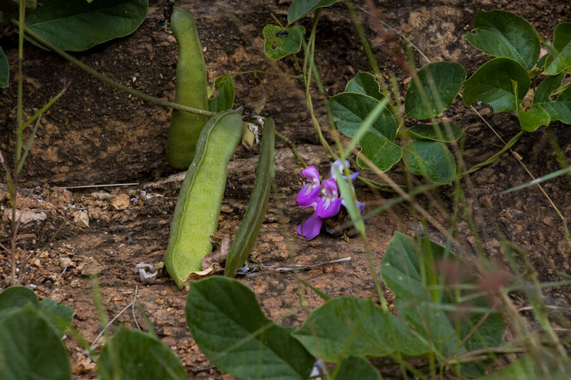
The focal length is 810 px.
In the depth comparison of point x=468, y=284 and the green foliage near x=505, y=37, the closer one is point x=468, y=284.
A straight line from the green stem near x=111, y=80 to the green bean pod near x=202, y=196 would be 11.2 cm long.
The distance from the camera to the green bean pod near x=202, y=196 is 53.7 cm.
The camera sees the green stem near x=111, y=80 at a depth of 57.3 cm.
The direct distance between the purple flower near x=309, y=188 and the green foliage near x=505, y=37 works out to 17.6 cm.
